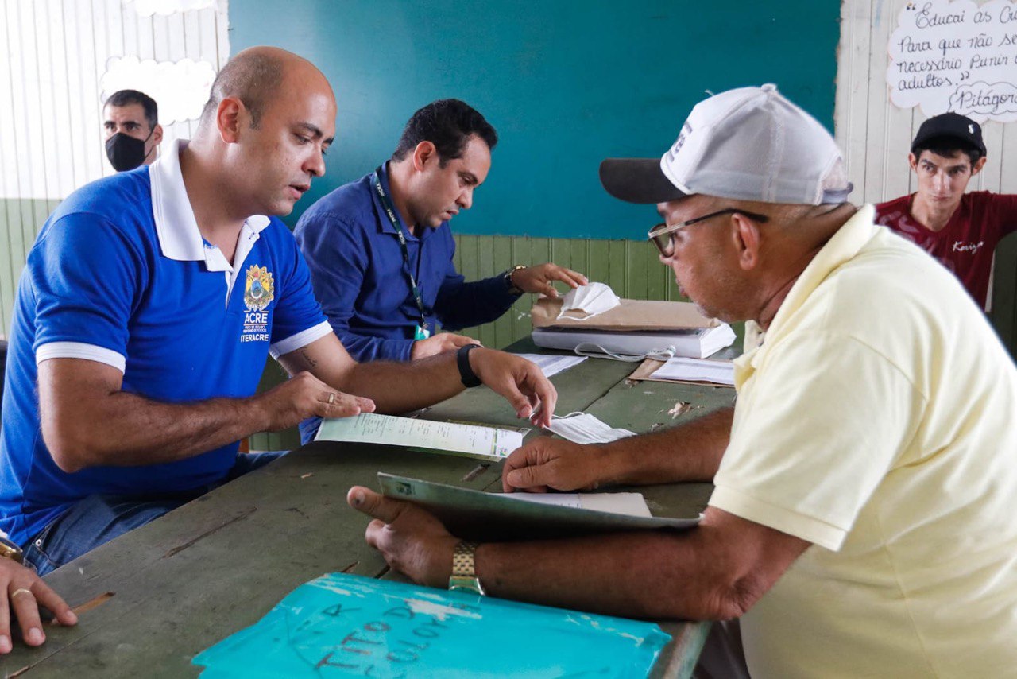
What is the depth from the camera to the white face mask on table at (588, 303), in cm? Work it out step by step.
Edge pixels: (557, 318), (618, 296)
Physical size parallel to the image plane: about 20.7 cm
Size in pixels = sqrt((618 - 557)^2 + (318 - 296)^2) = 65 px
Focal length: about 890 px
Depth = focal length * physical size / size in pixels = 890 * 20.7 / 65 = 283.4 cm
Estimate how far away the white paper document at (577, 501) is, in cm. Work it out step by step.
Edge pixels: (503, 494), (647, 506)
Physical size parallel to the image plane: about 23.0 cm
Size in pixels = sqrt((647 - 503)^2 + (506 - 494)^2) = 144 px
Depth = focal length * physical size / size in pixels = 890 * 23.0 / 144 = 142.2 cm
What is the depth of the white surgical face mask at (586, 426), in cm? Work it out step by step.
Edge pixels: (548, 427), (635, 433)
Physical size parallel to the image plane: about 18.5 cm
Size in pixels = sqrt((635 - 548)^2 + (433 - 427)^2) = 87 px
Depth = focal length * physical size / size in pixels = 890 * 18.5 / 87 = 189.3 cm
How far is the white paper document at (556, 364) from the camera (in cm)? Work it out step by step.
Edge pixels: (517, 354), (586, 357)
Physical size parallel to the image plane: about 20.5 cm
Size in pixels = sqrt((586 - 517)^2 + (357 - 354)^2) = 69 px
Depth = focal length * physical size / size in pixels = 890 * 20.5 / 69 = 264.4 cm
